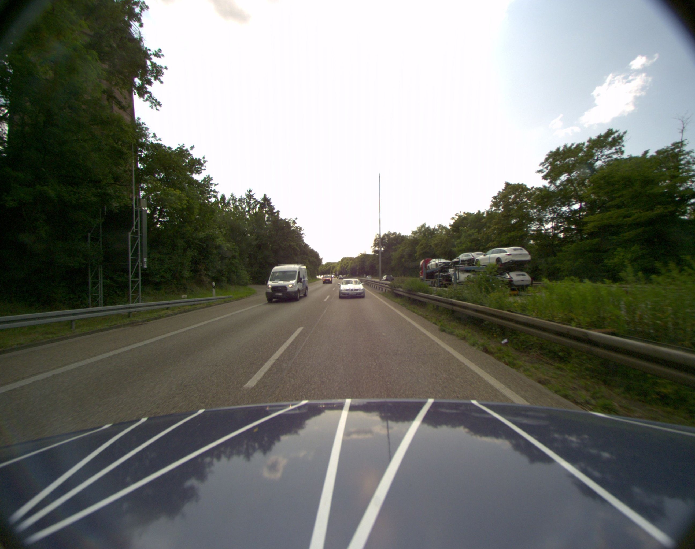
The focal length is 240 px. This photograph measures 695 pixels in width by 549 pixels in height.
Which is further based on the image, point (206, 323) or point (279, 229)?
point (279, 229)

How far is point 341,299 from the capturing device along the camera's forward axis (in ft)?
54.8

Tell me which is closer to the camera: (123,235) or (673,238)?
(123,235)

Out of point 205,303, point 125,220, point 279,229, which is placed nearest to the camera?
point 125,220

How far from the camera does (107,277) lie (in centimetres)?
1232

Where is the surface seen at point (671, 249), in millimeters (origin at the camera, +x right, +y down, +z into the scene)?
(23592, -1999, 17881)

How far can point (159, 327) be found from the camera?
8.95 meters

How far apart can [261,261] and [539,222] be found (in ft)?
121

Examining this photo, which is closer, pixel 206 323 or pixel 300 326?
pixel 300 326

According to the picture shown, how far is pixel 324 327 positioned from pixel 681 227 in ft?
79.5

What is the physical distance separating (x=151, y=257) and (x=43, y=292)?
18.9 ft

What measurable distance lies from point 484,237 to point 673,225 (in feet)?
59.2

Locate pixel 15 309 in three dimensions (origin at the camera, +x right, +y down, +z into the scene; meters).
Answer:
(-11.88, 1.14, 8.70)

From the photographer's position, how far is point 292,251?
41898 mm

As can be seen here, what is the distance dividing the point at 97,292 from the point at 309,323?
1086 cm

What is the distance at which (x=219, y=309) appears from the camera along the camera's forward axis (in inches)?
545

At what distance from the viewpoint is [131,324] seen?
9.26m

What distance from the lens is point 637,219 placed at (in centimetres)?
1492

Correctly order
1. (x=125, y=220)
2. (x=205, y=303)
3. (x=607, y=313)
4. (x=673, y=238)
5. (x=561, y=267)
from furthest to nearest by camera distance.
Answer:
(x=561, y=267)
(x=673, y=238)
(x=205, y=303)
(x=125, y=220)
(x=607, y=313)

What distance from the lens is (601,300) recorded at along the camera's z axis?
4.09m

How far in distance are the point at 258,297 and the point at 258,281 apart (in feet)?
64.4

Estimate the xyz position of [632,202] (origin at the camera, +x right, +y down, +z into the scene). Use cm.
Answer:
(2129, -558, 1829)

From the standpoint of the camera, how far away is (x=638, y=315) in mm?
3403
